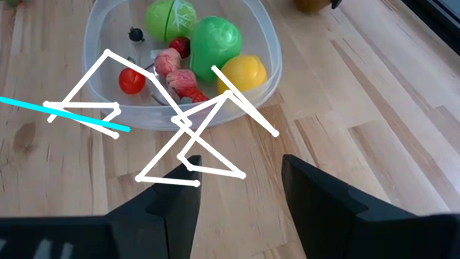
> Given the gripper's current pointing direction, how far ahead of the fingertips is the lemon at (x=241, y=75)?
118mm
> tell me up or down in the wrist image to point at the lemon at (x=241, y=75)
up
